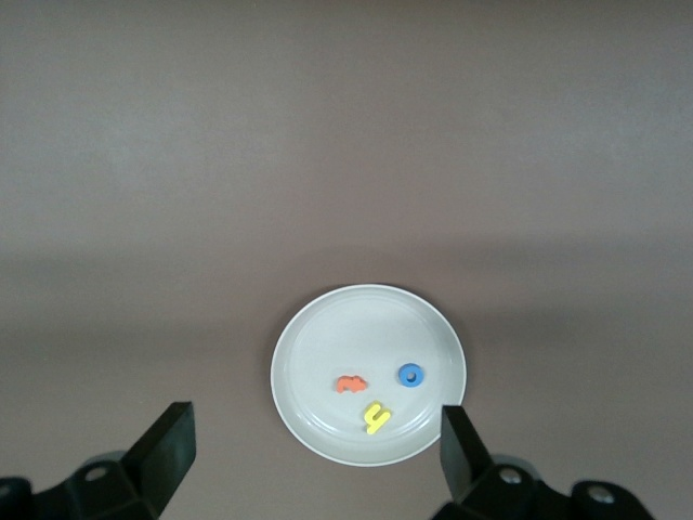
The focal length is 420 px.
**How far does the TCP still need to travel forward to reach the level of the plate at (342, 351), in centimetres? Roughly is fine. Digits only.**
27

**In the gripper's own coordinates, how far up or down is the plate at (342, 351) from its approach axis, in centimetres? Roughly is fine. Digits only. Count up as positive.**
-7

